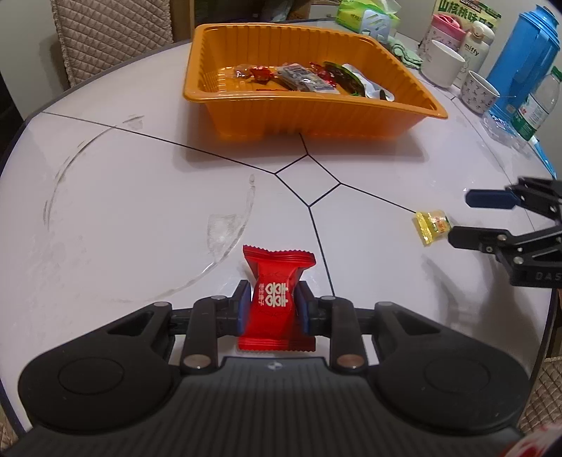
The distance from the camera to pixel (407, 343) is 0.063 m.
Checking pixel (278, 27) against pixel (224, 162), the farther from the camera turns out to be pixel (278, 27).
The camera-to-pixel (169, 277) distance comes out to 0.180 m.
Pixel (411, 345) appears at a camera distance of 0.062 m.
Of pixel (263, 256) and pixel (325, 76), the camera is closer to pixel (263, 256).
